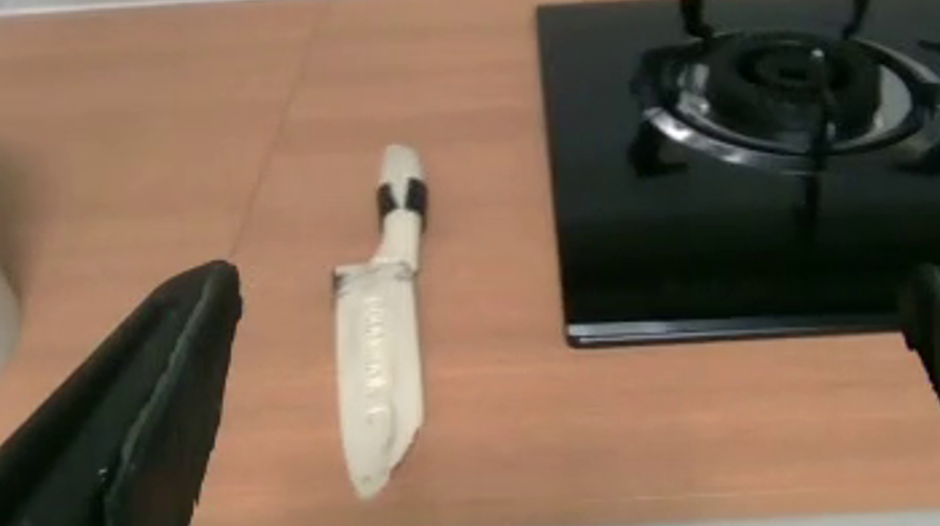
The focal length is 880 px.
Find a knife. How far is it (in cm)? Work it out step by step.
Position in the image: (380, 323)
Edges: (333, 320), (416, 322)
Apparent span = sqrt((416 - 333)^2 + (322 - 320)^2) = 83 px
Physical span: about 4.3 cm
Depth = focal length * physical span / apparent span = 880 * 4.3 / 83 = 45.6 cm
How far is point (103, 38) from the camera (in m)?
0.713
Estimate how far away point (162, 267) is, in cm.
49.4
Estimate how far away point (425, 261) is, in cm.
48.9
